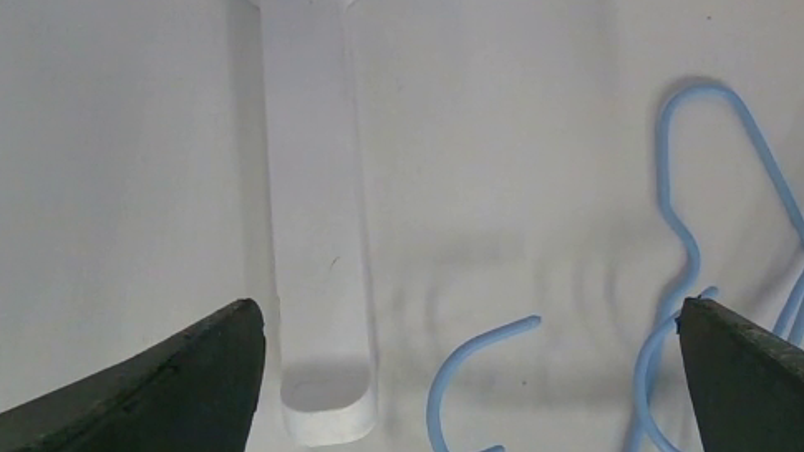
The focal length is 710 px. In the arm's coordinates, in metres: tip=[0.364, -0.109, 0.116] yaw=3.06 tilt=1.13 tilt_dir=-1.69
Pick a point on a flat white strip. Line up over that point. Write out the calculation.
Flat white strip: pixel (319, 247)
Where the gripper would land: (453, 356)
Error right in the image ≈ -0.046 m
Error up in the image ≈ 0.034 m
Image right, in the arm's axes = (cos(yaw), sin(yaw)) = (cos(3.06), sin(3.06)) = (-0.997, 0.082)
Image up, in the arm's axes = (-sin(yaw), cos(yaw)) = (-0.082, -0.997)
Move = error right · image right + error up · image up = -0.046 · (-0.997, 0.082) + 0.034 · (-0.082, -0.997) = (0.043, -0.038) m
Target = tip + move = (0.364, -0.109) + (0.043, -0.038) = (0.407, -0.147) m
Distance to move = √(0.043² + (-0.038)²) = 0.057 m
Already lined up (within 0.02 m)? 0.057 ≥ 0.02, so no
